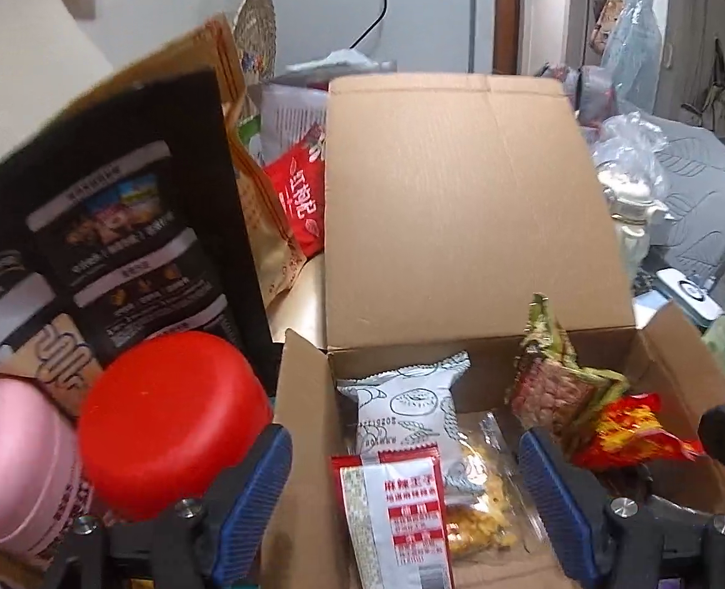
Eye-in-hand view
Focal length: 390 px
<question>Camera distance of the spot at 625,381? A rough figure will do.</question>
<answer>15 centimeters</answer>
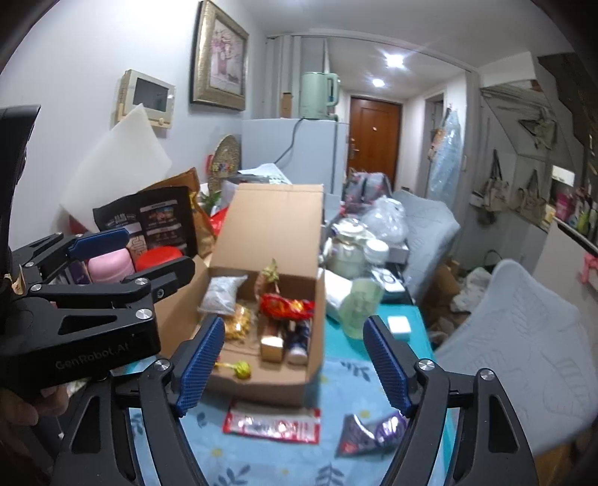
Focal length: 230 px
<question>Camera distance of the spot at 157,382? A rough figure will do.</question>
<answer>6 centimeters</answer>
